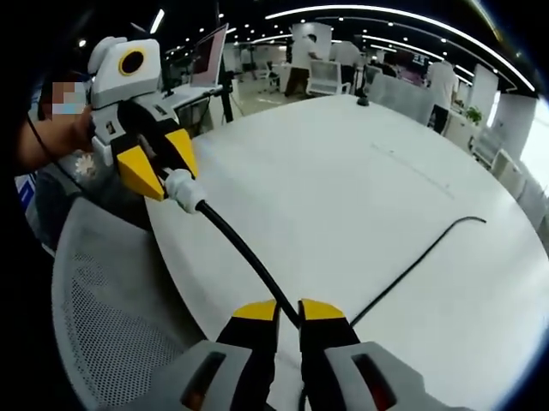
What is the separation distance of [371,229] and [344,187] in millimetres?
109

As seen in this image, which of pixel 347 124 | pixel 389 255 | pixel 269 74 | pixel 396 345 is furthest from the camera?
pixel 269 74

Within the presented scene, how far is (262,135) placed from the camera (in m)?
0.503

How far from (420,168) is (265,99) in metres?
3.844

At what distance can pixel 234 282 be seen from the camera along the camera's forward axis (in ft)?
0.747

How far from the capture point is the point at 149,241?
0.918 ft

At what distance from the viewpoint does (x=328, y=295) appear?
0.695 feet

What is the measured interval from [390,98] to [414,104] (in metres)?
0.168

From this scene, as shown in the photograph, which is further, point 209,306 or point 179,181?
point 209,306

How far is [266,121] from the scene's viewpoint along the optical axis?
58.5 cm

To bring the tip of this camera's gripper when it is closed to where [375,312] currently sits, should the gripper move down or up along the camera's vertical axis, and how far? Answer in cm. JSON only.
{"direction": "down", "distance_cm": 7.0}

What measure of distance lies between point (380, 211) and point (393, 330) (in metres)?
0.209

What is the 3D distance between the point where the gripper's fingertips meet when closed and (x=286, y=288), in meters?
0.103

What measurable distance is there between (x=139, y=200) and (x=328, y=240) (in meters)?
0.713

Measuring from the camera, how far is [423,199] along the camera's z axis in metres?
0.319

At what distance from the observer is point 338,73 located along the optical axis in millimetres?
1752

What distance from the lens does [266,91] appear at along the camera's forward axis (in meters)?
3.818

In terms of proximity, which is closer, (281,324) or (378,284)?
(281,324)

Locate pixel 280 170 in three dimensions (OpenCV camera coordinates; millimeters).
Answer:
(-2, -89, 383)

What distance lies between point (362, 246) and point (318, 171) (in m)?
0.191

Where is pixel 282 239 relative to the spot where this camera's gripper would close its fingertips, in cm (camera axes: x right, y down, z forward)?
(-0.3, -2.1, 14.6)

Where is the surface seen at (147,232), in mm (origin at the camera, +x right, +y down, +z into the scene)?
(-273, 41, 292)

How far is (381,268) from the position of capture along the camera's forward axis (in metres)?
0.230

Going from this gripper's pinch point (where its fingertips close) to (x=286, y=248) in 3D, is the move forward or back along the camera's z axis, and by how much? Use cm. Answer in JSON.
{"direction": "forward", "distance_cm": 13.6}

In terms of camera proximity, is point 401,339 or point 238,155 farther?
point 238,155

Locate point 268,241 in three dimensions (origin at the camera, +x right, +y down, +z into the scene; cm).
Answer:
(-2.1, 4.3, 27.0)

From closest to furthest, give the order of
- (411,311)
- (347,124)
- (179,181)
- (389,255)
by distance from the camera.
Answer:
(179,181) → (411,311) → (389,255) → (347,124)
